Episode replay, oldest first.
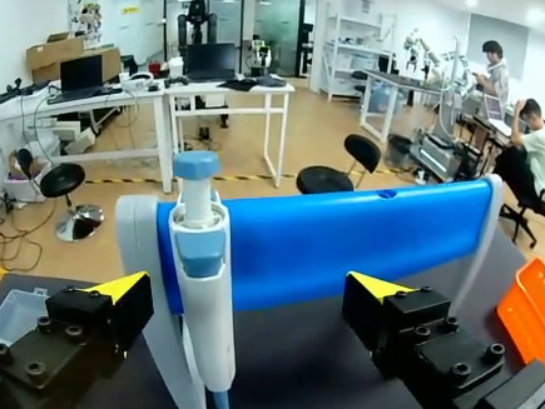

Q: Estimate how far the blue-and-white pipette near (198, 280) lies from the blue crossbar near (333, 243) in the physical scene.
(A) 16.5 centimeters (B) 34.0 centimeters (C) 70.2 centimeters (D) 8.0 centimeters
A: D
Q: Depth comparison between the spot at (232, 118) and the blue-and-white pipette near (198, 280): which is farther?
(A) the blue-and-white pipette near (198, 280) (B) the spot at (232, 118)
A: B
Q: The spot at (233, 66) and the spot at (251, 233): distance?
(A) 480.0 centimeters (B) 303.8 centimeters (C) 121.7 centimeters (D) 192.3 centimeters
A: D
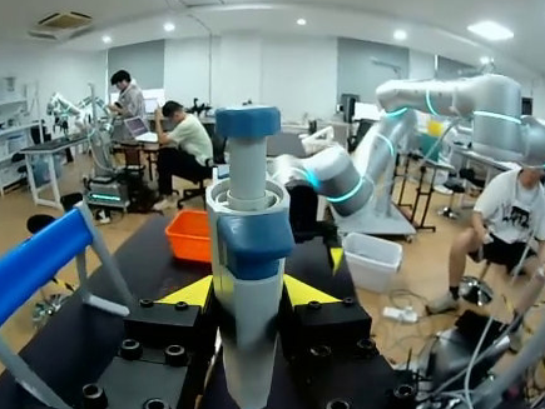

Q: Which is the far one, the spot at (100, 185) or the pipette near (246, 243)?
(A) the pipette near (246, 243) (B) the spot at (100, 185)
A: B
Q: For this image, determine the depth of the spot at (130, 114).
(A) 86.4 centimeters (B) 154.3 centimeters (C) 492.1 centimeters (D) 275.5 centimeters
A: D
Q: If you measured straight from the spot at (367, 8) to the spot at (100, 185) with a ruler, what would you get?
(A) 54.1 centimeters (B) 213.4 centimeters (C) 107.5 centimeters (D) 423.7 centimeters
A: D
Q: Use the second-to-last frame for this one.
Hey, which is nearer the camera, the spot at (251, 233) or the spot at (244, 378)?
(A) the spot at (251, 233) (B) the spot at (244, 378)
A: A
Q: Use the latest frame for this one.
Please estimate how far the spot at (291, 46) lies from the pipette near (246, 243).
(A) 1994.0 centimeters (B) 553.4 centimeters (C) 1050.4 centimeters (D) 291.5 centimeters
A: B
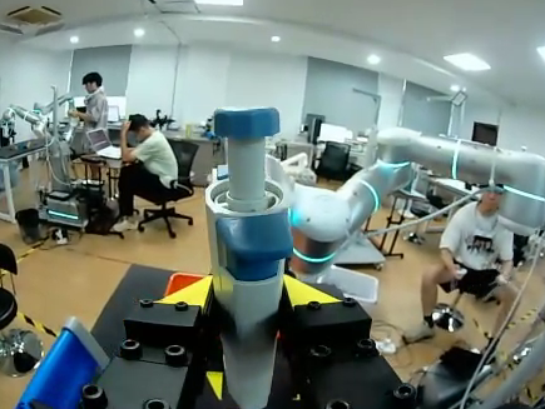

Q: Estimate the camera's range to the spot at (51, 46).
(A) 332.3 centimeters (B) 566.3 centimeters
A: A
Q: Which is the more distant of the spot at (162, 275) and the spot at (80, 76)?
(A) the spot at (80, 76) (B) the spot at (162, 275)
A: A
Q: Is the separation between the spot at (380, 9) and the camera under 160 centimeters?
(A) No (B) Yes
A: A
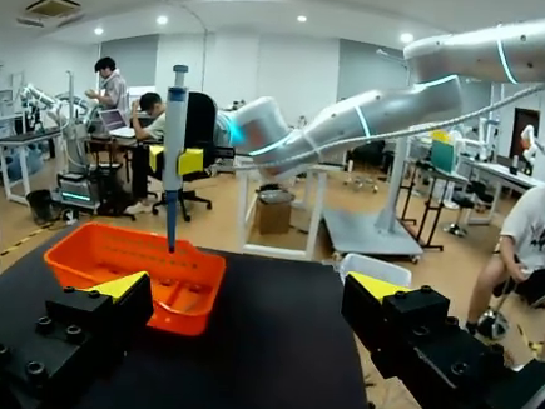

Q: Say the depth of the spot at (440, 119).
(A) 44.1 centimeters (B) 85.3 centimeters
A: A
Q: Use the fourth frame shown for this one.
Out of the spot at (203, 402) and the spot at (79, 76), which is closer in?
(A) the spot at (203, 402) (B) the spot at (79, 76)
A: A
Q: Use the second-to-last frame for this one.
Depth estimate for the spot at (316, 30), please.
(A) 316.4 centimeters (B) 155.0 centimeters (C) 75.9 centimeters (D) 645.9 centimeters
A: A
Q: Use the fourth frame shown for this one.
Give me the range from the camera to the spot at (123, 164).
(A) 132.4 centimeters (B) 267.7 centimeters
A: B
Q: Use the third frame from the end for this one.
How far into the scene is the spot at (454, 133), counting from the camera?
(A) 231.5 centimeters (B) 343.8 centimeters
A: B
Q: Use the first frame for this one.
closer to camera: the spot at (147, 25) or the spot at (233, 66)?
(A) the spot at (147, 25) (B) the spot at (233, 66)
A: B
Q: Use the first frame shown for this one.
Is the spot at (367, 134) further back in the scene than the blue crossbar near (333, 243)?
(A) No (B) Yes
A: B
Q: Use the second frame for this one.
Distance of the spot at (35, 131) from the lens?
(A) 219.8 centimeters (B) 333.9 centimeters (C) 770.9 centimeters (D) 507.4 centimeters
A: B
